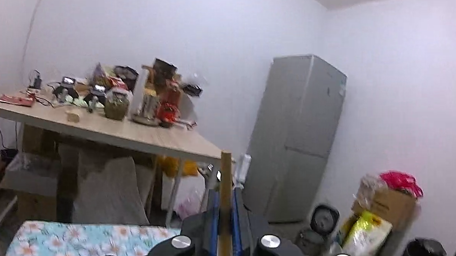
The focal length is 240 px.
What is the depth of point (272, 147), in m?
2.21
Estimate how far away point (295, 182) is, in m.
2.16
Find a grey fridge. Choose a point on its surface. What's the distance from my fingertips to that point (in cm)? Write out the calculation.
Where the fingertips would meet: at (220, 202), depth ≈ 13.1 cm
Grey fridge: at (297, 136), depth ≈ 202.5 cm
Ahead = object depth - fingertip depth = 202.5 - 13.1 = 189.4 cm
Right of the fingertips ≈ 68.2 cm
Down from the fingertips ≈ -8.0 cm
Distance = √(ahead² + right² + down²) = √(189.4² + 68.2² + (-8.0)²) = 201.5 cm
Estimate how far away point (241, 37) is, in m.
2.29
